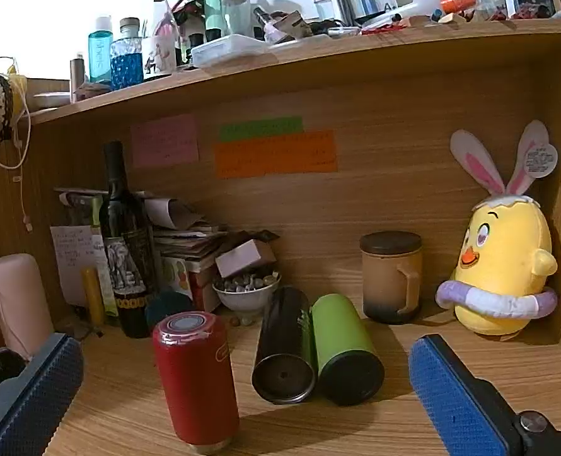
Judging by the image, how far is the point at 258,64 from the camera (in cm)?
36.8

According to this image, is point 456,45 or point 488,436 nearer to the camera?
point 488,436

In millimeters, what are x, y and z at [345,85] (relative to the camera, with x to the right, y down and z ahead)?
(101, -213, 552)

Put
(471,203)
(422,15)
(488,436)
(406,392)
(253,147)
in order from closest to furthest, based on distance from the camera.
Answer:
(488,436)
(422,15)
(406,392)
(471,203)
(253,147)

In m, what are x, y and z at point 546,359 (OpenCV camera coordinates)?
(0.321, 0.153, 0.363)

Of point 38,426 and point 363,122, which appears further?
point 363,122

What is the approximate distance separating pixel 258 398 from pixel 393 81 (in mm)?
461

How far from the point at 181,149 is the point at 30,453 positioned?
640 millimetres

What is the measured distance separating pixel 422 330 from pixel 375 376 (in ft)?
0.567

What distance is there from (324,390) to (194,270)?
11.72 inches

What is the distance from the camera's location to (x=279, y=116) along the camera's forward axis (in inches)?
23.48

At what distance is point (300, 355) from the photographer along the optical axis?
0.375 meters

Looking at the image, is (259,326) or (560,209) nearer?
(560,209)

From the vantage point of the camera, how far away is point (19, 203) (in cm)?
52.2

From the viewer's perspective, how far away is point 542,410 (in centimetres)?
28.6

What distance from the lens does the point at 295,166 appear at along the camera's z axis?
1.994 ft

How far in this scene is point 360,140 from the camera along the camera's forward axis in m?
0.566

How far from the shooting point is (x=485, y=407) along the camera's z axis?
2.90 inches

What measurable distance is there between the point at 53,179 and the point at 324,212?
466mm

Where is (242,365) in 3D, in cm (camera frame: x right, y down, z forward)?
(-4.4, 17.0, 45.9)

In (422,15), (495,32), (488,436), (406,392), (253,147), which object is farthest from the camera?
(253,147)

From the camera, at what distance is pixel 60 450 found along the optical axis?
0.952ft

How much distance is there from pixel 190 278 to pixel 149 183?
232 millimetres
